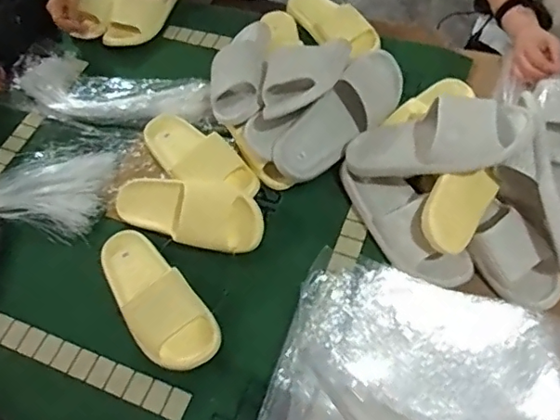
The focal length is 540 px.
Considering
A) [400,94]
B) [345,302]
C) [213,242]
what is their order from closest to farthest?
1. [345,302]
2. [213,242]
3. [400,94]

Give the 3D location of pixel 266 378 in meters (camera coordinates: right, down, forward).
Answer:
(-0.017, 0.225, 0.736)

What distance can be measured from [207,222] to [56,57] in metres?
0.52

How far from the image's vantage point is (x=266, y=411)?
701 mm

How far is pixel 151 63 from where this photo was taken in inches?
42.40

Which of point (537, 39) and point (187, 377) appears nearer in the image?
point (187, 377)

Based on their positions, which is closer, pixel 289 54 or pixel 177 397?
pixel 177 397

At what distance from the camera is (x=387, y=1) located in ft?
6.27

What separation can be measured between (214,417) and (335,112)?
1.534 feet

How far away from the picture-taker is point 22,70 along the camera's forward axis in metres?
1.03

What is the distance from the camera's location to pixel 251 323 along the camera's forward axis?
0.76 meters

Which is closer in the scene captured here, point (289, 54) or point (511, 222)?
point (511, 222)

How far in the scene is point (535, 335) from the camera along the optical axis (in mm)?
701

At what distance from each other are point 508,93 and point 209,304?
2.027 ft

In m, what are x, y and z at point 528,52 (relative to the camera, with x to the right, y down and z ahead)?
(0.430, -0.273, 0.917)

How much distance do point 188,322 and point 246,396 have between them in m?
0.13

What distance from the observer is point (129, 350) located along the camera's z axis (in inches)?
29.80

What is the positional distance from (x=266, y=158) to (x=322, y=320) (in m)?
0.28

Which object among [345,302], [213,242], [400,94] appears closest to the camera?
[345,302]

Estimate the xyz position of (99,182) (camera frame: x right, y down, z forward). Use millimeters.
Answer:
(-300, -47, 905)

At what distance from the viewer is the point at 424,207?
2.455 ft

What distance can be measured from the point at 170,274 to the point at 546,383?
50.4 centimetres

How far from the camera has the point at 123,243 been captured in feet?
2.79
